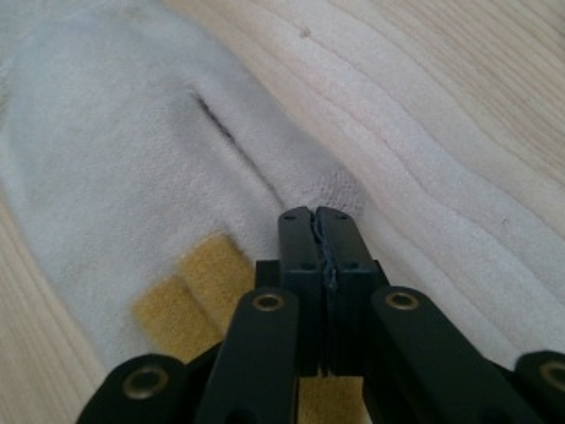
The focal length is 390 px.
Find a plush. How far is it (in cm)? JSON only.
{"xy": [149, 154], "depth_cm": 10.5}
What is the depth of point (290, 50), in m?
0.14
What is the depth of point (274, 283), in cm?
7.8
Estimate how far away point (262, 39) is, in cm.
13.8
